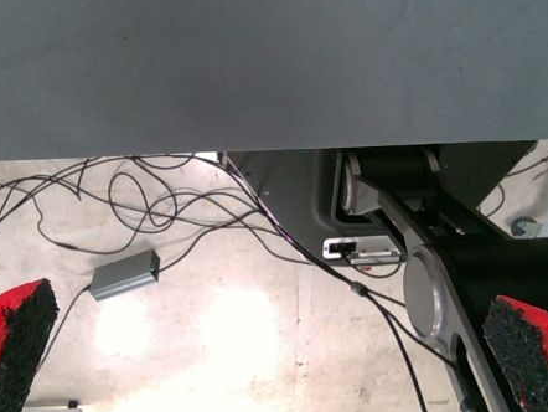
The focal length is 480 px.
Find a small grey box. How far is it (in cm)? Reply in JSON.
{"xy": [124, 276], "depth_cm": 142.3}
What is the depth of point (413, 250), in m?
0.602
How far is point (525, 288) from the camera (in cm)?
51.3
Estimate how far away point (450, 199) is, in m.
0.775
